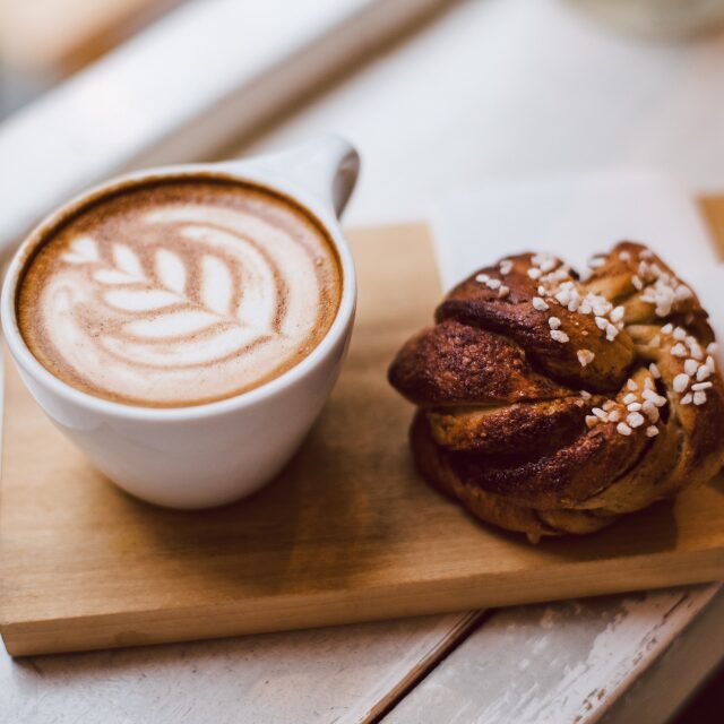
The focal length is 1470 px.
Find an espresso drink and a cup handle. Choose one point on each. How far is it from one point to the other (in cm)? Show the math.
Espresso drink: pixel (179, 292), depth ≈ 38.2 cm
Cup handle: pixel (312, 167), depth ≈ 41.2 cm
Gap in the image plane ≈ 5.0 cm
Depth gap = 41.2 - 38.2 = 3.0 cm
Total distance = √(gap in the image plane² + depth gap²) = √(5.0² + 3.0²) = 5.8 cm
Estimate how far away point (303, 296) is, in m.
0.385
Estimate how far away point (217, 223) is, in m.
0.402
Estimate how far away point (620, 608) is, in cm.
39.8
